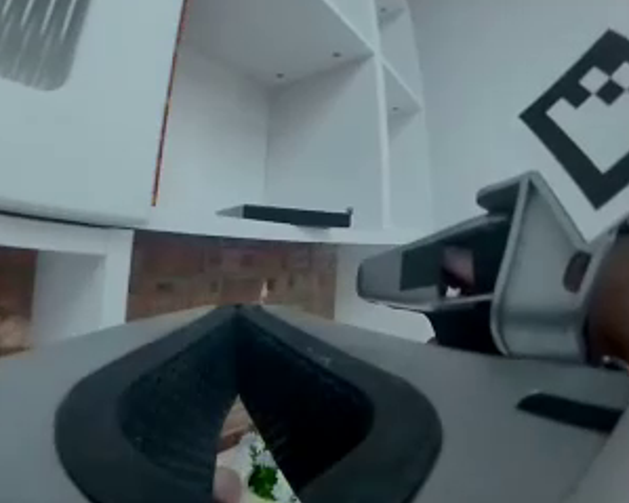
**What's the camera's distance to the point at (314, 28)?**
Roughly 40.4 cm.

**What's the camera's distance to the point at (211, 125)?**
Roughly 49.0 cm.

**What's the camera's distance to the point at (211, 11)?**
Roughly 34.0 cm.

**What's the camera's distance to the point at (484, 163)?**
Roughly 87.8 cm.

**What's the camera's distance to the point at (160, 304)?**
Roughly 51.0 cm.

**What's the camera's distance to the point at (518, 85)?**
Roughly 81.7 cm.

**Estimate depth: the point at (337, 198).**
Roughly 53.2 cm from the viewpoint.

